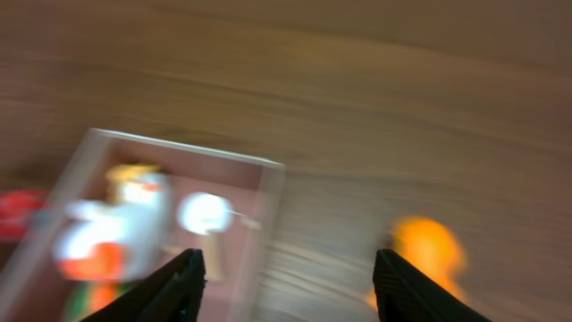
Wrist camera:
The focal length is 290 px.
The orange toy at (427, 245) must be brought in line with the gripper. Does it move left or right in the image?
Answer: Left
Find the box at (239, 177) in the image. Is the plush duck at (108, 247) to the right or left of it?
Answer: Left
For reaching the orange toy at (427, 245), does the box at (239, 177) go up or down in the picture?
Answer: Down
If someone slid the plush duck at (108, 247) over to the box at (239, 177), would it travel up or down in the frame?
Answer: Up
